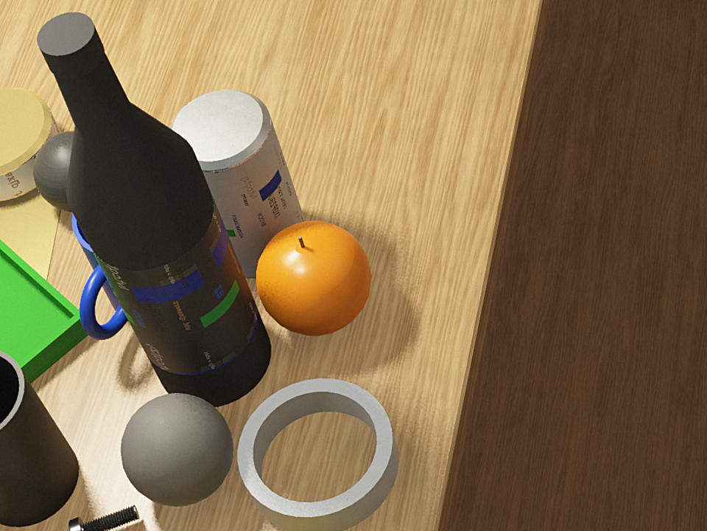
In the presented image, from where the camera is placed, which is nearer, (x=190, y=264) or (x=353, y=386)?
(x=190, y=264)

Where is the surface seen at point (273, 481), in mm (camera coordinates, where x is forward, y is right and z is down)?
(983, -49, 132)

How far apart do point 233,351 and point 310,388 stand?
2.06 inches

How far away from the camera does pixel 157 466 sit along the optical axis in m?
0.94

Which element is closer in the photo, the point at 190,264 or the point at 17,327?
the point at 190,264

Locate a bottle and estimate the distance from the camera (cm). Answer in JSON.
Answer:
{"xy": [155, 228], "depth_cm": 87.9}

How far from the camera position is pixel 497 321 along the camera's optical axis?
1.95 metres

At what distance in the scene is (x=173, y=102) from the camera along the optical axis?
1.19 metres

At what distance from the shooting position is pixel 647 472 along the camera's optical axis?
1794 mm

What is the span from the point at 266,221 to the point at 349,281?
7.3 cm

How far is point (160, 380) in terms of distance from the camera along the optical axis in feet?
3.36

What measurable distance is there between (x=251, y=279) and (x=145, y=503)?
0.17m

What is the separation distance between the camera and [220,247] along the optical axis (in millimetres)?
934

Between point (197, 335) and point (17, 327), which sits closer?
point (197, 335)

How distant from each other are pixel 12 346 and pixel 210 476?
8.09 inches

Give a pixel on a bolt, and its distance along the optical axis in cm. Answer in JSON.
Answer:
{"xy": [106, 521], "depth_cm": 97.3}

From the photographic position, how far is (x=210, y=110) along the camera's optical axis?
3.304 feet

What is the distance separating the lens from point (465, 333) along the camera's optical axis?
1.02 m

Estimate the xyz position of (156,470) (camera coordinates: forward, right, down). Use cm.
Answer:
(93.7, -11.5, 11.9)
